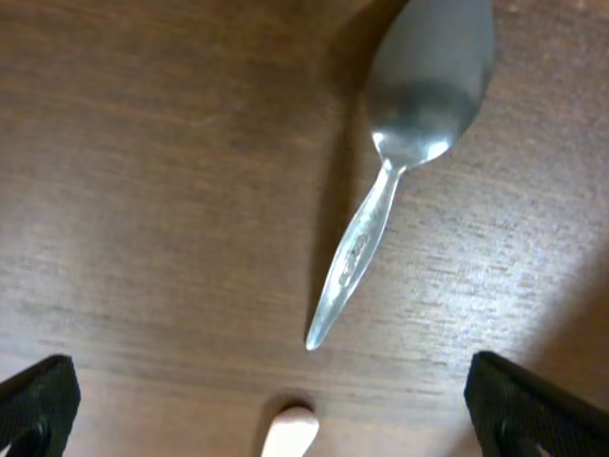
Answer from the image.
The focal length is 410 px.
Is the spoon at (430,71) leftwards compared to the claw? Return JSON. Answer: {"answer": false}
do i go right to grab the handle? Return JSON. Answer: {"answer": true}
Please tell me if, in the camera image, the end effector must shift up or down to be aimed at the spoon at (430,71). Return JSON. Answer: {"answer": "up"}
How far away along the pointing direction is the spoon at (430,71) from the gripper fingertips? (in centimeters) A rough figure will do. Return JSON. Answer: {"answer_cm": 3}
